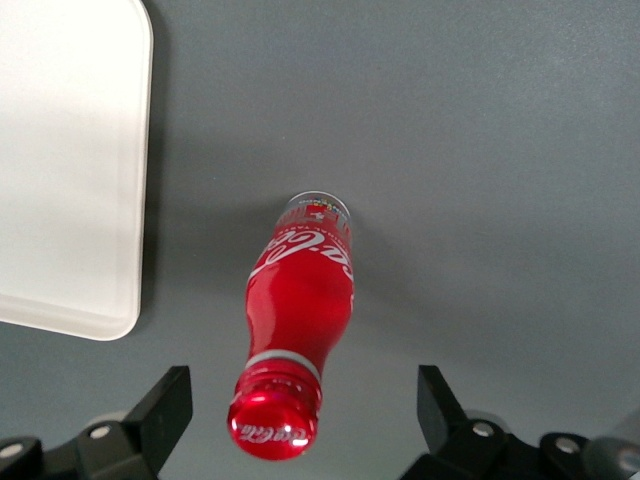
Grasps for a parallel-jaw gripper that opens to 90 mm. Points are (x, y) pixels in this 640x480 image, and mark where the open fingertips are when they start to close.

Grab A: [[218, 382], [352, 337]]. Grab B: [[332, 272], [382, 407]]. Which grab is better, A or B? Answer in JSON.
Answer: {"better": "A", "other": "slips"}

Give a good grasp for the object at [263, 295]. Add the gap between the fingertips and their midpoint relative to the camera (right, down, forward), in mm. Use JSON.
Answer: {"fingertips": [[216, 335], [355, 357]], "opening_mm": 50, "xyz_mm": [-14, 38, 137]}

